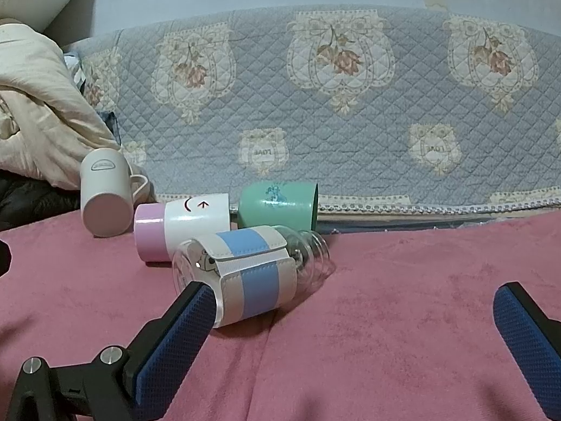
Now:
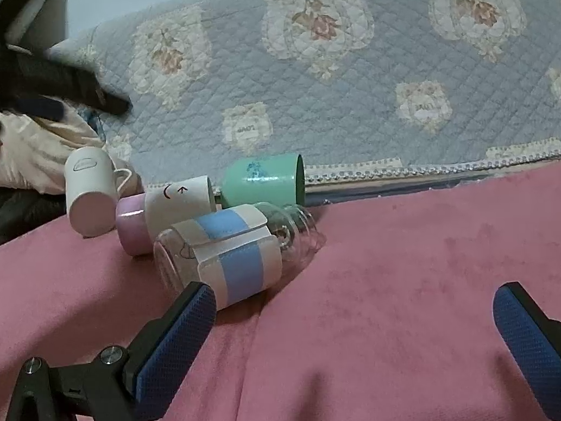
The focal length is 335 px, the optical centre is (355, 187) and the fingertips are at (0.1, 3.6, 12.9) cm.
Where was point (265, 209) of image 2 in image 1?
[284, 232]
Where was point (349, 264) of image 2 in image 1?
[358, 291]
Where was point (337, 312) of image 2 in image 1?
[347, 333]
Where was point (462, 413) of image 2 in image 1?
out of view
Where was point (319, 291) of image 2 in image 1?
[329, 313]
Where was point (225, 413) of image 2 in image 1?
[233, 420]
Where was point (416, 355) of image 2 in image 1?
[421, 374]
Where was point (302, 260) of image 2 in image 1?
[313, 284]
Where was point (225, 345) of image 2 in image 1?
[236, 357]
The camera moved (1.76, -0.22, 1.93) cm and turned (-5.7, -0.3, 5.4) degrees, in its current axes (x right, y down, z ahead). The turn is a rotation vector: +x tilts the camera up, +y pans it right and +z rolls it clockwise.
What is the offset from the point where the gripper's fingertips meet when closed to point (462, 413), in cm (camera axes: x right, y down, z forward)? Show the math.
Same point in image 1: out of view, so can't triangulate
Depth ≈ 13.3 cm
Right of the camera ≈ 5.3 cm
Down from the camera ≈ 11.3 cm
From the fingertips = (right, down, depth) - fingertips = (5.3, 11.3, 13.3) - (0.1, 3.6, 12.9) = (5.2, 7.7, 0.4) cm
Would the fingertips close on that exact spot? no
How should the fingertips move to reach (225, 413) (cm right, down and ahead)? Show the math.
Same point in image 1: (233, 420)
Lens distortion: too large to triangulate
Depth ≈ 15.0 cm
Right of the camera ≈ -7.5 cm
Down from the camera ≈ 13.0 cm
From the fingertips = (right, down, depth) - fingertips = (-7.5, 13.0, 15.0) - (0.1, 3.6, 12.9) = (-7.6, 9.4, 2.1) cm
Would the fingertips close on that exact spot? no
